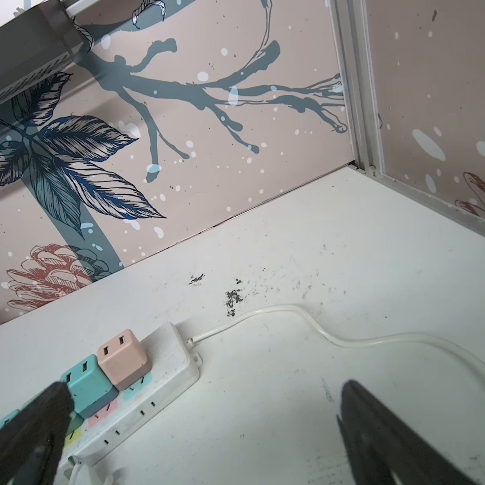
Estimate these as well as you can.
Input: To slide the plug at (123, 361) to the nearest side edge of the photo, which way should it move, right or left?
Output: left
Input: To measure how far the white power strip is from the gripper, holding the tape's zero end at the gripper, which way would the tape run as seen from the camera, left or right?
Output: left
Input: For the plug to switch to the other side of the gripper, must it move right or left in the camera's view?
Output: right
